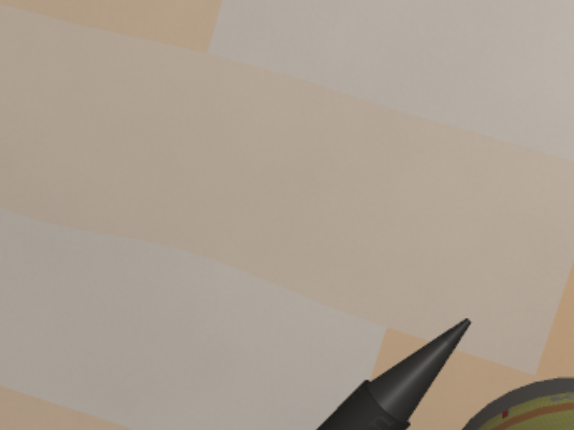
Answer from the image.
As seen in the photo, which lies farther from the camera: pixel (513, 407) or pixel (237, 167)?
pixel (237, 167)
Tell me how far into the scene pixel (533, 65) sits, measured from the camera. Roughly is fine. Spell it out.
eighteen centimetres
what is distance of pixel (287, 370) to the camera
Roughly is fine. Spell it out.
twenty centimetres
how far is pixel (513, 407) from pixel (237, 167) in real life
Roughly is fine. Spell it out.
eight centimetres
